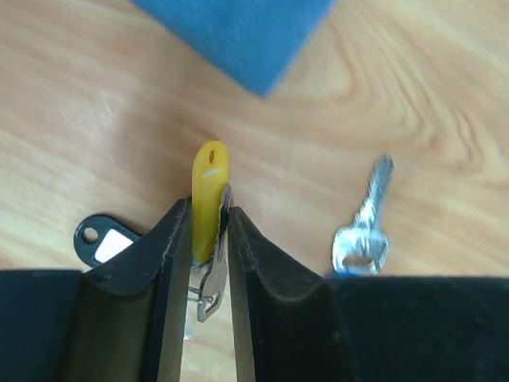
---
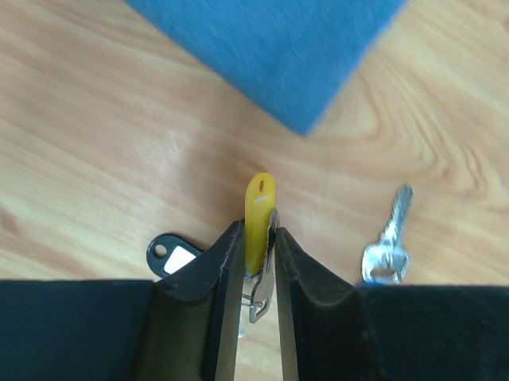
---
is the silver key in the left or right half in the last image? Right
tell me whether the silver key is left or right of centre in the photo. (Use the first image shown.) Right
